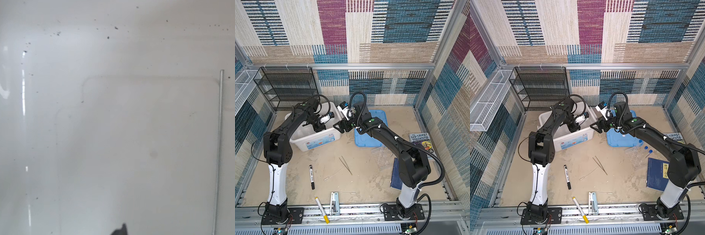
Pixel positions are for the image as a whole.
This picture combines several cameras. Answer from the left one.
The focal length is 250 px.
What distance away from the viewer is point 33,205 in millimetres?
216

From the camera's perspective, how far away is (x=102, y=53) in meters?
0.181

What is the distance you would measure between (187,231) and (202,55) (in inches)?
4.64

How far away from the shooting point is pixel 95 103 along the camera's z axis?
18.7 centimetres

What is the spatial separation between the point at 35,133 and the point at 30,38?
6.3cm

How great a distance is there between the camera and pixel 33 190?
8.42 inches

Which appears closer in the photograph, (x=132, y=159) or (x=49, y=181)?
(x=132, y=159)

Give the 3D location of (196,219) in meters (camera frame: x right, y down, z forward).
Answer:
(0.057, 0.069, 0.179)

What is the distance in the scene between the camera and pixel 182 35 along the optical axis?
0.164 meters

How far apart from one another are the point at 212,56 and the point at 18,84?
0.135 m

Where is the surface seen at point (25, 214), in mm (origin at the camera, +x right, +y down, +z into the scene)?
(-62, 66, 219)

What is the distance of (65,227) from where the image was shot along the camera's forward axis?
0.695 ft

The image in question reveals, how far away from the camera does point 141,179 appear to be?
187 millimetres

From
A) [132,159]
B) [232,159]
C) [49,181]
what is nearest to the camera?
[232,159]

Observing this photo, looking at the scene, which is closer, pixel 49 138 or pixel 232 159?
pixel 232 159

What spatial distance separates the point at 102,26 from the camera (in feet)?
0.588

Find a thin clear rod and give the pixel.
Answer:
[218, 155]
